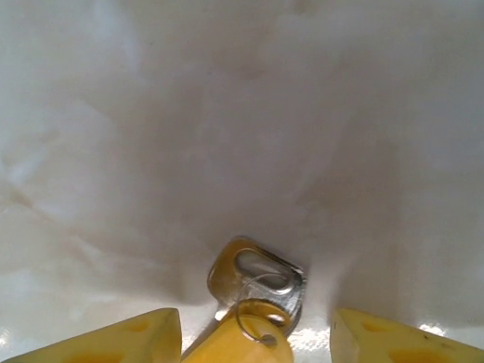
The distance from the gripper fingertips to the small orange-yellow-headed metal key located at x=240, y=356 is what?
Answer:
Measured from the fingertips, the small orange-yellow-headed metal key located at x=240, y=356 is 0.4 inches away.
